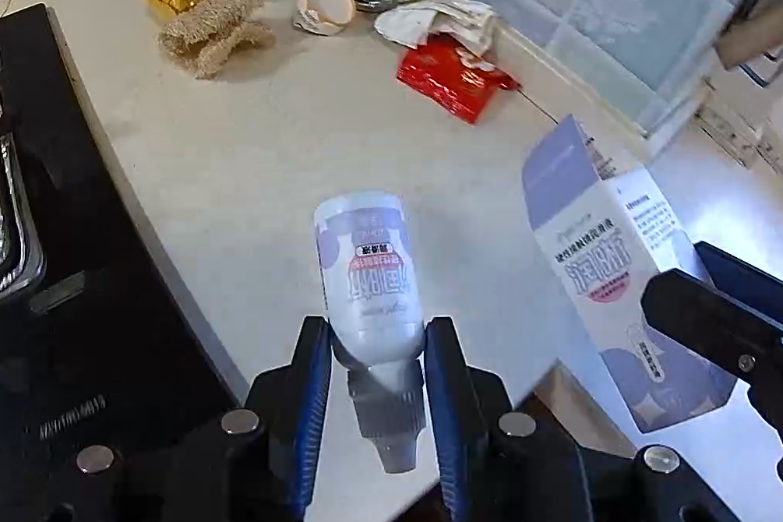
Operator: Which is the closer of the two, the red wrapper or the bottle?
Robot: The bottle.
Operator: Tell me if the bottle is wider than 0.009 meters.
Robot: Yes.
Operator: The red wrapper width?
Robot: Approximately 0.076 meters.
